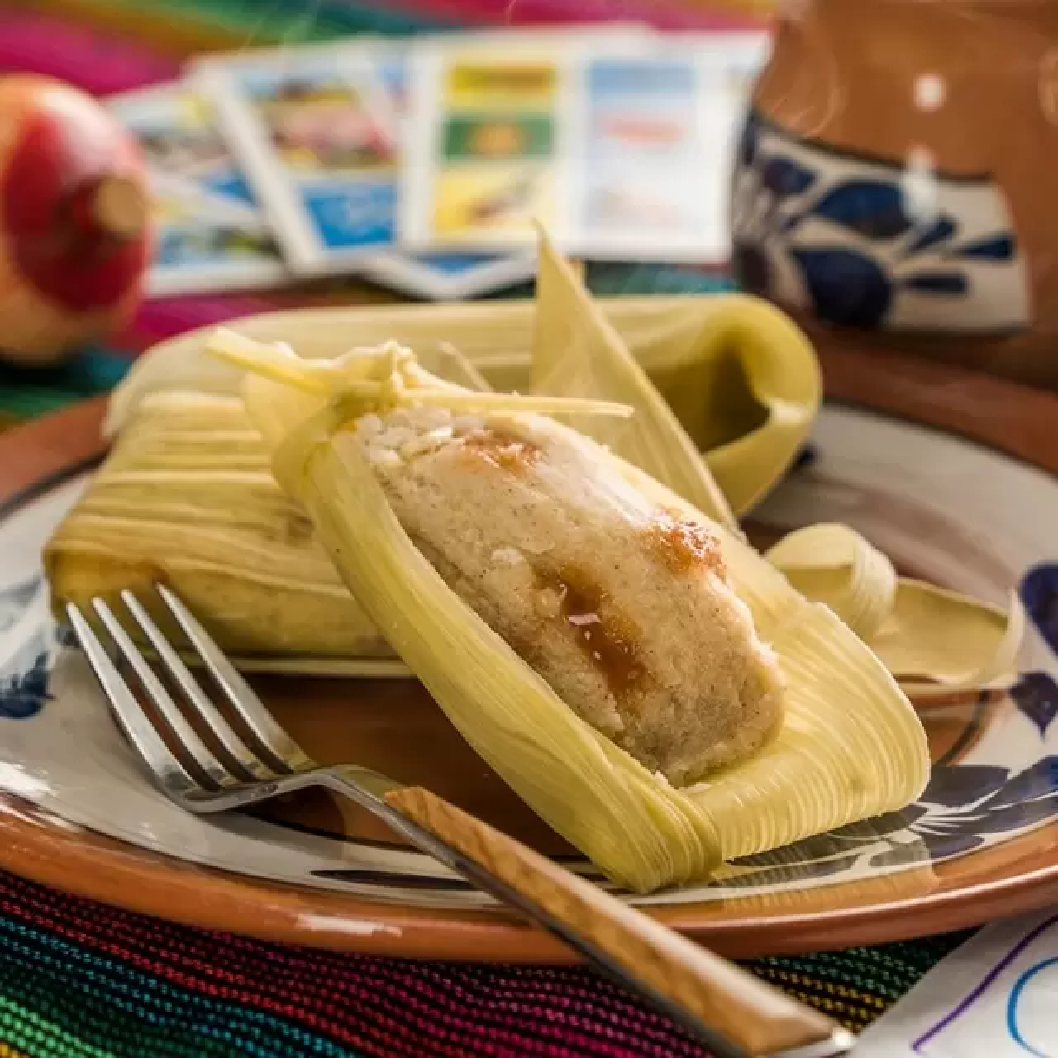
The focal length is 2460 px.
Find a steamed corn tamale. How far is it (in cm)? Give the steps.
Location: (584, 581)
Endpoints: (389, 412), (762, 739)
Size in pixels = sqrt((762 - 389)^2 + (739 - 412)^2) = 496 px
Physical size ≈ 9.0 cm
Distance = focal length * physical size / size in pixels = 2460 * 9.0 / 496 = 44.6 cm
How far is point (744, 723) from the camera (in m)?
0.445
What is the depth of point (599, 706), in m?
0.438
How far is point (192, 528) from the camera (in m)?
0.506
